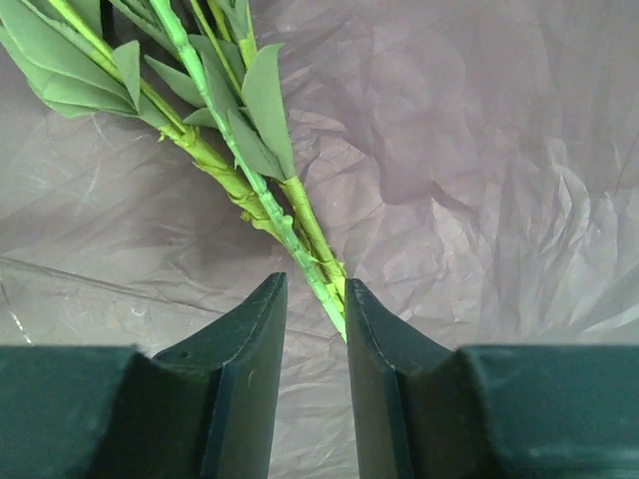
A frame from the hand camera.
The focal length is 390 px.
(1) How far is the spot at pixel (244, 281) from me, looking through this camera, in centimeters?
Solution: 16.6 centimeters
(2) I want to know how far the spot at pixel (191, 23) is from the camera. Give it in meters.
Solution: 0.116 meters
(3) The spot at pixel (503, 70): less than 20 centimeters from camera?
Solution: yes
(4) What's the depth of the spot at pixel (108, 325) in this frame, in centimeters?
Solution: 15.8 centimeters
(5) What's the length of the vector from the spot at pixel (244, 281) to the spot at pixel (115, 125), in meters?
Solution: 0.076 meters
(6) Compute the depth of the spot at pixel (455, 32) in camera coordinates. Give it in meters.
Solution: 0.147 meters
